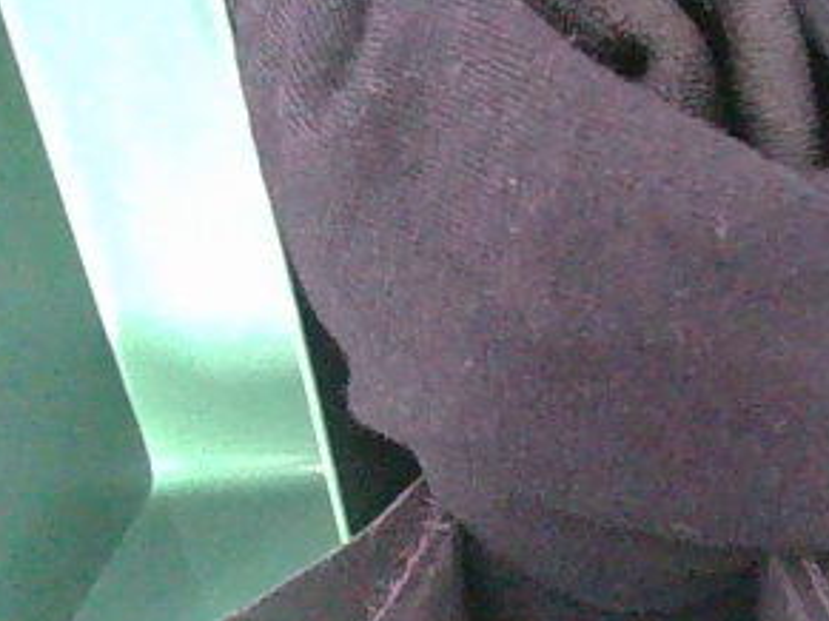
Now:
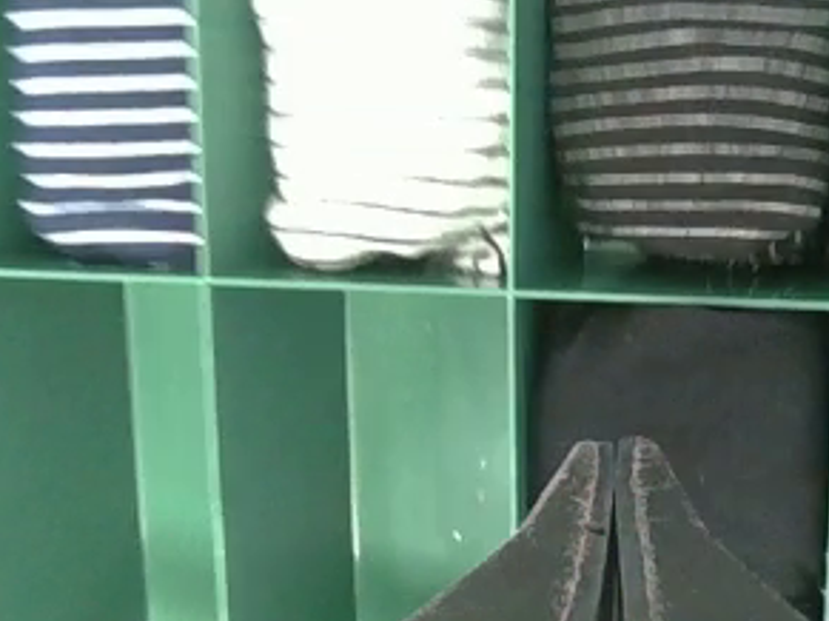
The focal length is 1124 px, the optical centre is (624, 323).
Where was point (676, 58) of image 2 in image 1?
out of view
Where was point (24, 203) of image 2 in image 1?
out of view
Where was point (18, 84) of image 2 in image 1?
out of view
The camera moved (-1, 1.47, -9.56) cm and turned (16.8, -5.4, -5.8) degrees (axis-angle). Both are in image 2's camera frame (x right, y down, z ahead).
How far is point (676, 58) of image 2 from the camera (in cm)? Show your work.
Match in image 1: out of view, so can't triangulate
Estimated depth ≈ 19.6 cm
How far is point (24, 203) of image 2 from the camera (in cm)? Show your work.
Match in image 1: out of view, so can't triangulate
Estimated depth ≈ 23.1 cm
